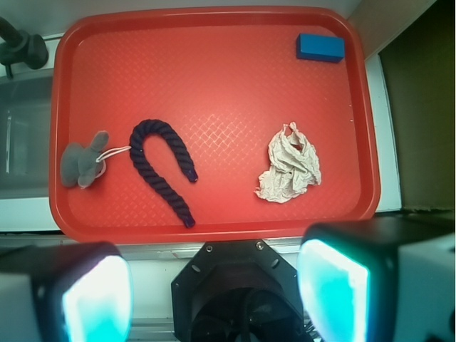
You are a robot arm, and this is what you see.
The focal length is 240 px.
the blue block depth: 302 mm
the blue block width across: 37 mm
